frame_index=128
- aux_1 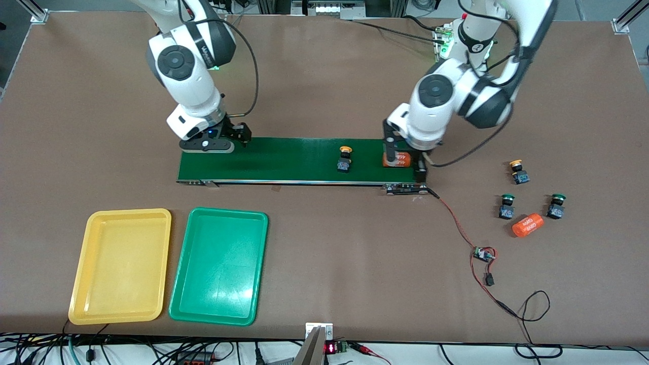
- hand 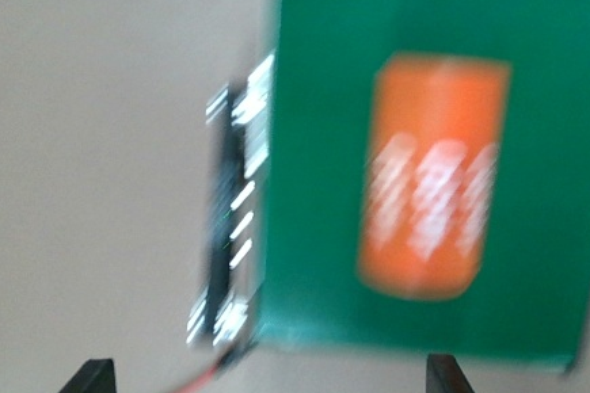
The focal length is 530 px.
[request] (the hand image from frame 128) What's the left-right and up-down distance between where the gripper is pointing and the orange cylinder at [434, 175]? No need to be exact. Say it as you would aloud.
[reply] sixty-one millimetres right / fifty-six millimetres up
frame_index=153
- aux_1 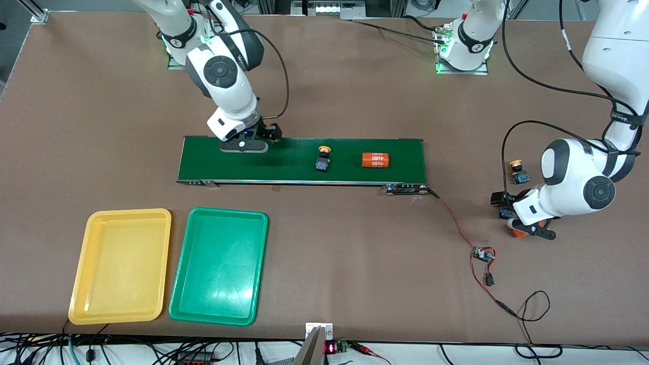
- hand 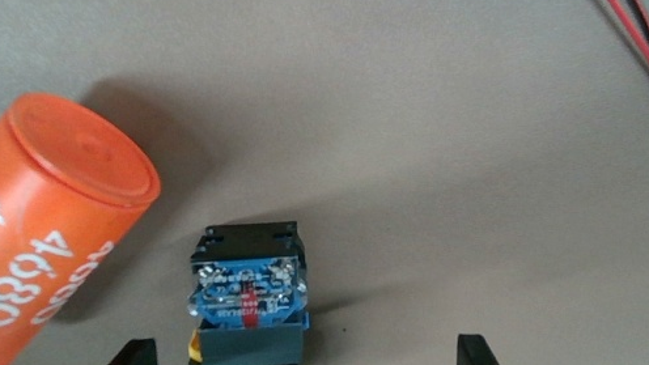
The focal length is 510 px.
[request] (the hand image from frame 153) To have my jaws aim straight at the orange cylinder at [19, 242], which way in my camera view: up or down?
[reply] up
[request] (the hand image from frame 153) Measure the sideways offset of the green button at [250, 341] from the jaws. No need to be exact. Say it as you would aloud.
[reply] nineteen millimetres left
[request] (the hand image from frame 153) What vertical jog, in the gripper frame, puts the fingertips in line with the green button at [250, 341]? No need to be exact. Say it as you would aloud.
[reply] four millimetres up
